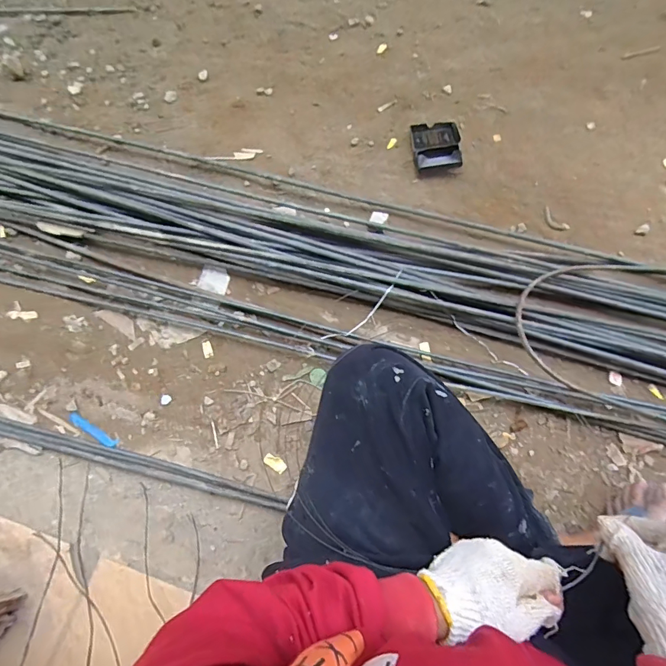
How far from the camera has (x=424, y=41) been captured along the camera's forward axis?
3.347 ft

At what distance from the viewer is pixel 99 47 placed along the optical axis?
1.034m

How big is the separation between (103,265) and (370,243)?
0.506 m

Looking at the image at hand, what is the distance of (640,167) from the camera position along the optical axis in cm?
84.5

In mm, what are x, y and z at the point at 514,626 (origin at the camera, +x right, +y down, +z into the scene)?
(153, 248, 363)

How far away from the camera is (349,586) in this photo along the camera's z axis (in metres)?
0.353

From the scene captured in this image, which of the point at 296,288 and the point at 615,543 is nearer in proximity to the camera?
the point at 615,543

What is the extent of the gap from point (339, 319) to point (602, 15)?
100.1cm

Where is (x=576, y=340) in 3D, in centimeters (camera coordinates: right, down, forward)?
(39.6, 1.2, 69.9)

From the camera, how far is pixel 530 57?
3.229 feet

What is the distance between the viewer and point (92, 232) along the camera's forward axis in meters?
0.828

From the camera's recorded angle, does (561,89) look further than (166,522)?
Yes

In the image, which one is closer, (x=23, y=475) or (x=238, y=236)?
(x=23, y=475)

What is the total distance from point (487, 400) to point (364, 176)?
509 mm

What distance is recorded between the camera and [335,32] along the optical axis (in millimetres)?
1035

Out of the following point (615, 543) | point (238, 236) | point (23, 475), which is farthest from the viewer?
point (238, 236)

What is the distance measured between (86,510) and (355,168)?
2.544ft

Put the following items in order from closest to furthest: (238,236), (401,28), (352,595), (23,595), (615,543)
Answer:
(352,595) → (615,543) → (23,595) → (238,236) → (401,28)

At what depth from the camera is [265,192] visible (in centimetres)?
88.1

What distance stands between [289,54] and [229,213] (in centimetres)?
49.0

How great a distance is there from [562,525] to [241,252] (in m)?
0.676

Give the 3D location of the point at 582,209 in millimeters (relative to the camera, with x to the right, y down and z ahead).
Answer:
(476, -237, 820)

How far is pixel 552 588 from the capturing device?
1.280 feet
